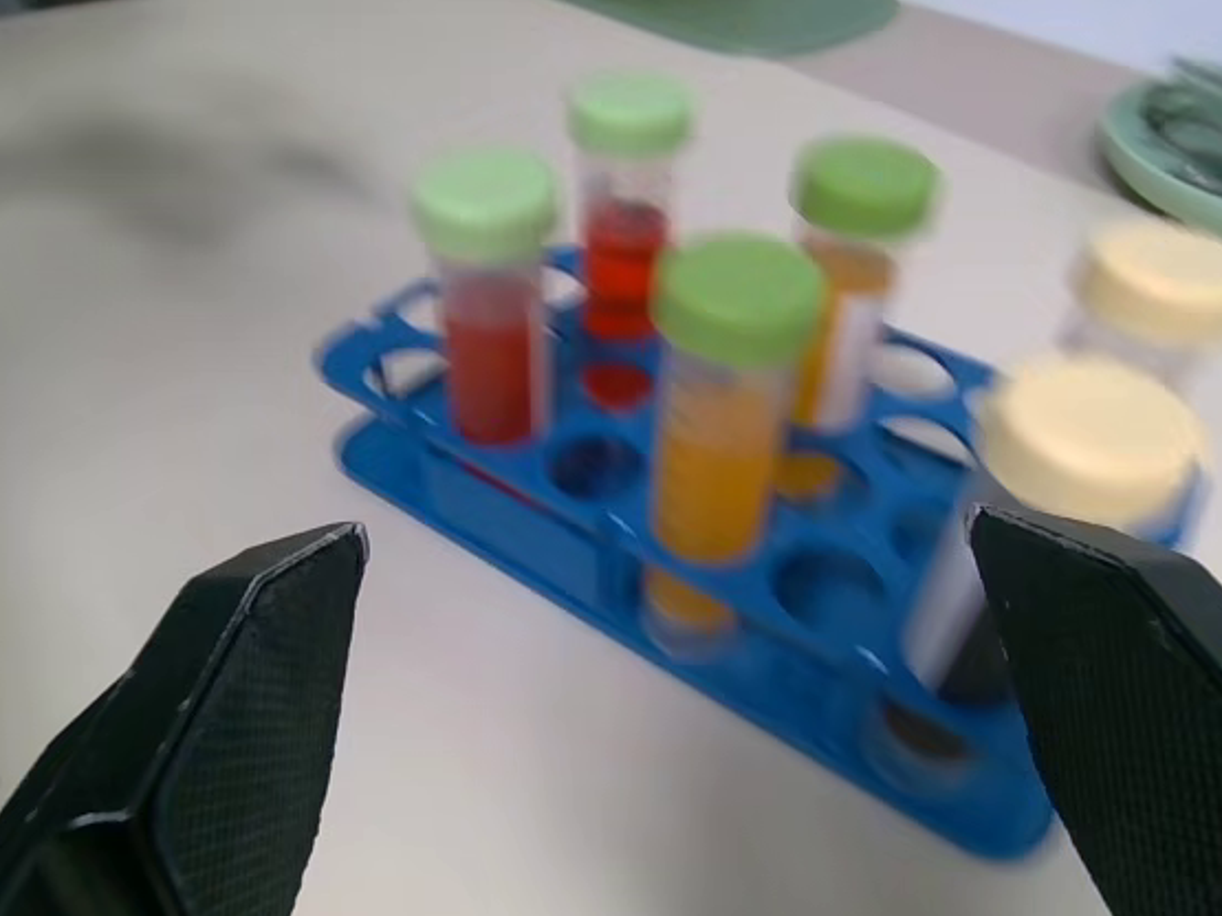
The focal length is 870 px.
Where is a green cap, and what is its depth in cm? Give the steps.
Pixel: (740, 300)
Edges: (657, 300), (824, 300)
Size in pixels = 824 - 657 = 167 px
True size ≈ 3.3 cm
Distance = focal length · true size / size in pixels = 870 · 3.3 / 167 = 17.2 cm
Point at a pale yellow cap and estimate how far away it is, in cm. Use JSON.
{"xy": [1093, 443], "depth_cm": 13.9}
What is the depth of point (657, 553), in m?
0.22
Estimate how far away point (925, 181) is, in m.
0.21
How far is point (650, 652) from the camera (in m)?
0.24
